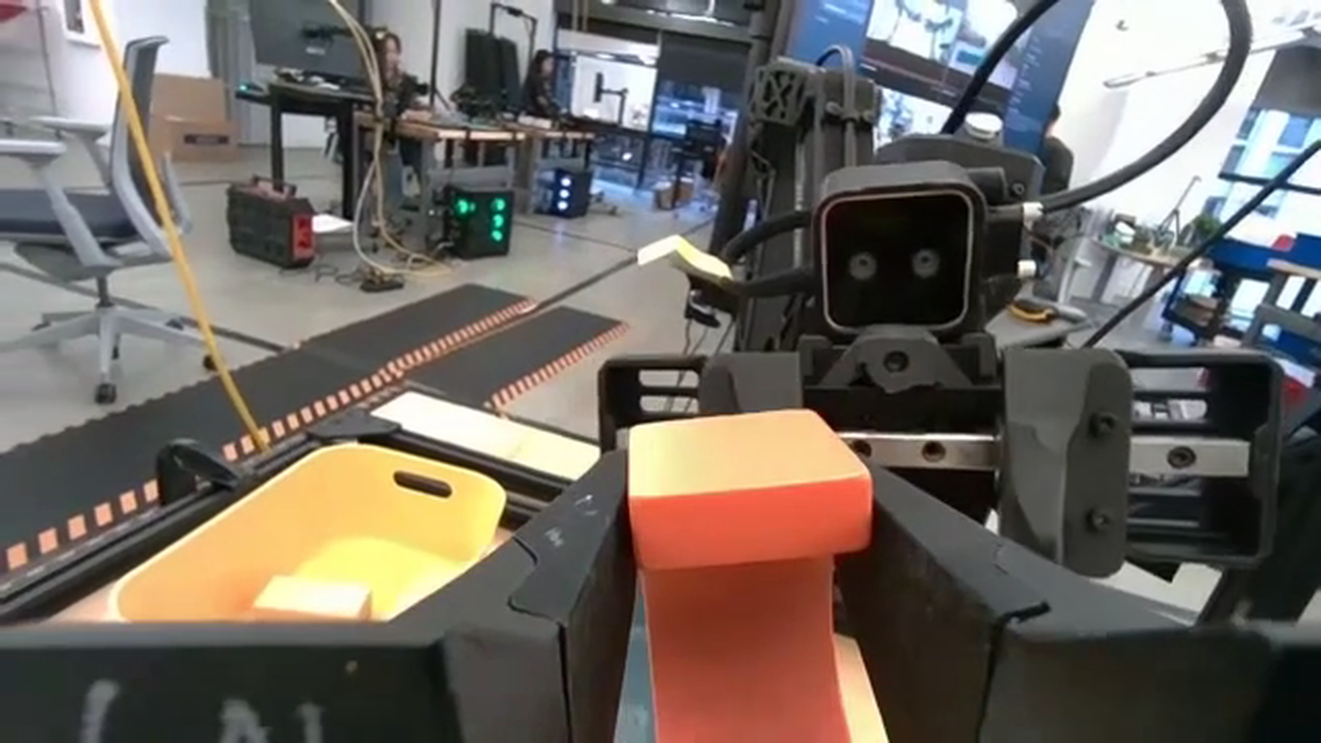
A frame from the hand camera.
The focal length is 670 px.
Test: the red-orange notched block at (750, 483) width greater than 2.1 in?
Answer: No
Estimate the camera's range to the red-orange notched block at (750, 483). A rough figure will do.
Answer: 0.08 m
